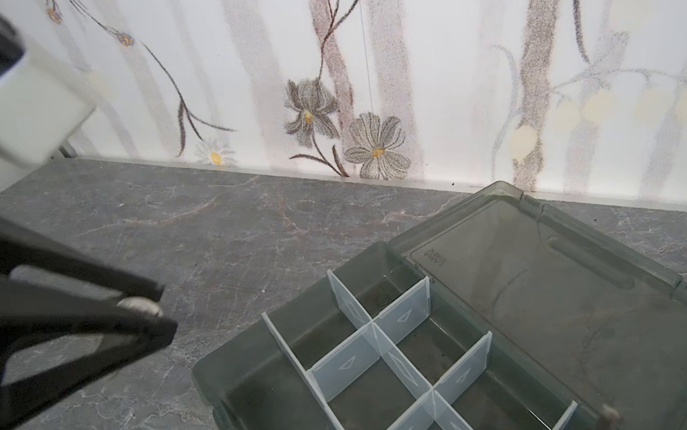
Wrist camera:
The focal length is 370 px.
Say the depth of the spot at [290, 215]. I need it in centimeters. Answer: 53 cm
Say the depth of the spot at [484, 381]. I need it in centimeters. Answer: 30 cm
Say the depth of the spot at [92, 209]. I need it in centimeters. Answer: 62 cm
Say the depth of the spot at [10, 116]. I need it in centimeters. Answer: 12 cm
